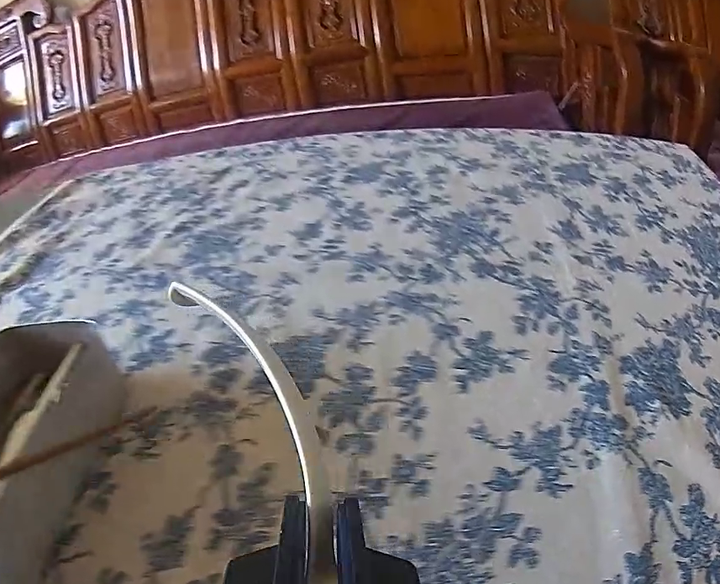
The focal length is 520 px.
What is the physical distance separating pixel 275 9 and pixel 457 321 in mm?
1217

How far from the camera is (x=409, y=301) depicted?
0.366 metres

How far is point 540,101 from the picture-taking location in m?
1.103

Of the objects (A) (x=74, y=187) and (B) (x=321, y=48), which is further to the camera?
(B) (x=321, y=48)

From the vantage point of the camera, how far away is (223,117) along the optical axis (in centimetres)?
138.0

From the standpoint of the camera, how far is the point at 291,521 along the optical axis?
0.101m

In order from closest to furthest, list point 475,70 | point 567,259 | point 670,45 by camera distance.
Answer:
point 567,259
point 670,45
point 475,70

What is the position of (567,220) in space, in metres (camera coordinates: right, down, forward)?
(0.187, -0.071, 0.442)

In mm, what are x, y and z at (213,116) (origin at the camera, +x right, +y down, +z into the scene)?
(-401, -516, 1383)

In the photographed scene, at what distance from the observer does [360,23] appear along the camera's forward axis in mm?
1205

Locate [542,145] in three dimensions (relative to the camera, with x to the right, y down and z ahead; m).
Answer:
(0.225, -0.188, 0.601)

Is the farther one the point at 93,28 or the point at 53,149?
the point at 53,149

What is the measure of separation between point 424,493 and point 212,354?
18.2 cm

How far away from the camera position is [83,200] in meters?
0.684

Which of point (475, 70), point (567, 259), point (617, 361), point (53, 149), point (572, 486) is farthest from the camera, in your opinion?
point (53, 149)

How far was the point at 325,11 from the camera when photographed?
47.65 inches

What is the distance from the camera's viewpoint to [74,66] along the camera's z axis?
139.6 cm

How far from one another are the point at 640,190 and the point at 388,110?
0.787m

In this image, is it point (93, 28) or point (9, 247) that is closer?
point (9, 247)

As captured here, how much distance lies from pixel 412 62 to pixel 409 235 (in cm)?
94.4

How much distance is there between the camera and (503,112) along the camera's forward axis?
3.504 ft

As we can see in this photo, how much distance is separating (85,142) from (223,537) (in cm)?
163.9

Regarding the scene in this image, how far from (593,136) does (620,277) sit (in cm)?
34.5
